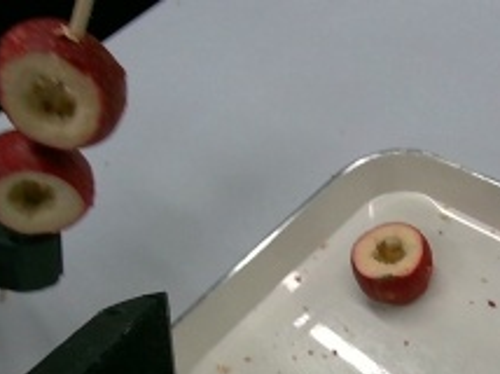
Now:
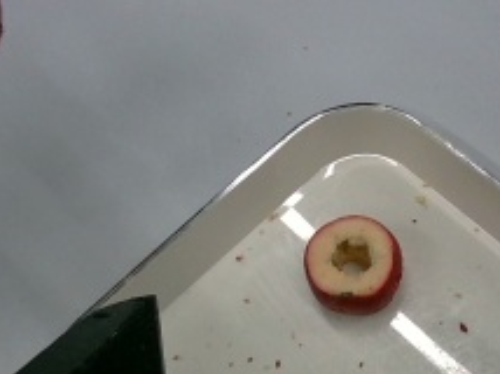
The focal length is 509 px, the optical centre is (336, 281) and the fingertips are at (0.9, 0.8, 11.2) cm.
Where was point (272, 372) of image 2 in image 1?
[329, 359]
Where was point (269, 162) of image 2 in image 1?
[317, 204]
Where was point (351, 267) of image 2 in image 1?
[389, 262]
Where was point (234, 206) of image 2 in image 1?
[290, 240]
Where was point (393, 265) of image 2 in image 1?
[424, 251]
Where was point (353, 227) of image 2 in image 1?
[389, 230]
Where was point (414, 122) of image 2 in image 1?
[430, 156]
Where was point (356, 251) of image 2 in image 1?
[392, 252]
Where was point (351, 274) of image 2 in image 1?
[389, 263]
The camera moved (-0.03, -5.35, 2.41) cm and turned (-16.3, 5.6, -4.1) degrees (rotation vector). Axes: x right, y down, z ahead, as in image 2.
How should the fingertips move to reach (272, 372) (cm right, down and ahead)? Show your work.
In image 1: (329, 359)
Lens distortion: small
Without the rotation = (329, 359) rotated by (16.3, -5.6, 4.1) degrees = (278, 211)
Disparity in y = 211 - 372 = -161 px
Pixels from centre = 211 - 281 = -70 px
Depth = (focal length × move down - pixels from centre × move ahead) / disparity = (509 × (-5.35) - (-70) × 2.41) / (-161) = (-2723.15 - (-168.7)) / (-161) = -2554.45 / (-161) = 15.9 cm
Right of the camera = (x - centre x) × depth / focal length = (272 - 336) × 15.9 / 509 = -2.0 cm
Down from the camera = (y - centre y) × depth / focal length = (372 - 281) × 15.9 / 509 = 2.8 cm
From the fingertips = (right, down, depth) - fingertips = (-2.0, 2.8, 15.9) - (0.9, 0.8, 11.2) = (-2.9, 2.0, 4.7) cm
Between the fingers? no
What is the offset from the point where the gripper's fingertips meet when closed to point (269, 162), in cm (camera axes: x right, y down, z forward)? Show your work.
In image 1: (317, 204)
Lens distortion: small
Without the rotation = (317, 204) rotated by (16.3, -5.6, 4.1) degrees = (274, 40)
Disparity in y = 40 - 162 = -122 px
Pixels from centre = 40 - 281 = -241 px
Depth = (focal length × move down - pixels from centre × move ahead) / disparity = (509 × (-5.35) - (-241) × 2.41) / (-122) = (-2723.15 - (-580.81)) / (-122) = -2142.34 / (-122) = 17.6 cm
Right of the camera = (x - centre x) × depth / focal length = (269 - 336) × 17.6 / 509 = -2.3 cm
Down from the camera = (y - centre y) × depth / focal length = (162 - 281) × 17.6 / 509 = -4.1 cm
From the fingertips = (right, down, depth) - fingertips = (-2.3, -4.1, 17.6) - (0.9, 0.8, 11.2) = (-3.2, -4.9, 6.4) cm
Between the fingers? no
